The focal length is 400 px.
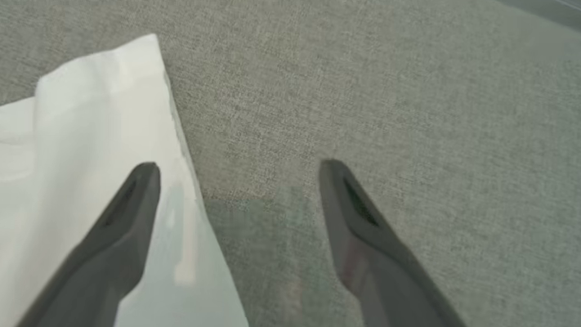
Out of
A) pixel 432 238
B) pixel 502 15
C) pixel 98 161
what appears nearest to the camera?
pixel 98 161

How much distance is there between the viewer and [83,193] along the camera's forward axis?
0.460 feet

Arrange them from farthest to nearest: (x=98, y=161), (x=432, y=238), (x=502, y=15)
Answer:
(x=502, y=15) > (x=432, y=238) > (x=98, y=161)

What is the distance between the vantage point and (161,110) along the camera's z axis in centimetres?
15.2

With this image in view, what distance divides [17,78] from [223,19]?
0.294 ft

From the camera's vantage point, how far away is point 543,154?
0.195 metres

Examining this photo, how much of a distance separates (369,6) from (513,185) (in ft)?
0.331

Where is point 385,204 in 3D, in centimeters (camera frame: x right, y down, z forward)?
(3.7, 1.6, 17.1)

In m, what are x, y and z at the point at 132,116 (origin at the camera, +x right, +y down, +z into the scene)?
(-0.062, -0.018, 0.149)

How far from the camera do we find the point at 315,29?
0.181 m

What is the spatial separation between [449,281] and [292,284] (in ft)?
0.211

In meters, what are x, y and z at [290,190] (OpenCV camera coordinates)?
(0.000, 0.011, 0.163)

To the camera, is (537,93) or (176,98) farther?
(537,93)

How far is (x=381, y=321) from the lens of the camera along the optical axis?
0.077 meters

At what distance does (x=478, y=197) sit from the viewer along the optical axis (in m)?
0.183

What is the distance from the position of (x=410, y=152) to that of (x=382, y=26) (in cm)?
6.1

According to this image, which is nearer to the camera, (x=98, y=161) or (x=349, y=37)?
(x=98, y=161)

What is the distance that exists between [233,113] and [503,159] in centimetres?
11.9

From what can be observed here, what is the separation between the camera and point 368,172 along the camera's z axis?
172mm

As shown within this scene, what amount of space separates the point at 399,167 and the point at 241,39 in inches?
3.39

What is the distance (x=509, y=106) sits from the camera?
19.7 cm

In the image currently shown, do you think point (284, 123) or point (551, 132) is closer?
point (284, 123)

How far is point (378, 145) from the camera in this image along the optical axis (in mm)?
175
